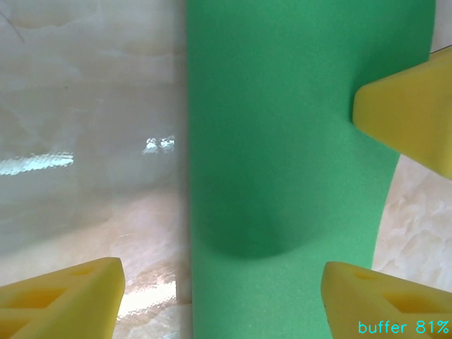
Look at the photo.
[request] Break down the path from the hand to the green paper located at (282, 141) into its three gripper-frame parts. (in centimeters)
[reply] Right 2.4 cm; up 3.4 cm; forward 3.7 cm.
